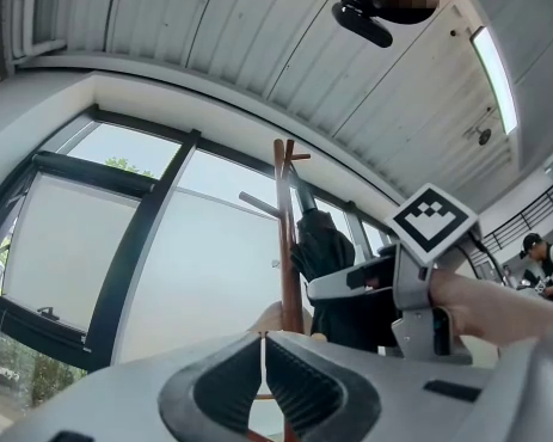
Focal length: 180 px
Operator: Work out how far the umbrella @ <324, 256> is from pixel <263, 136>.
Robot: They're about 138.7 centimeters apart.
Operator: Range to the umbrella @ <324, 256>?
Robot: It's about 23.4 centimeters away.
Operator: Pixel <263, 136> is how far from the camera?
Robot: Approximately 140.2 centimeters.
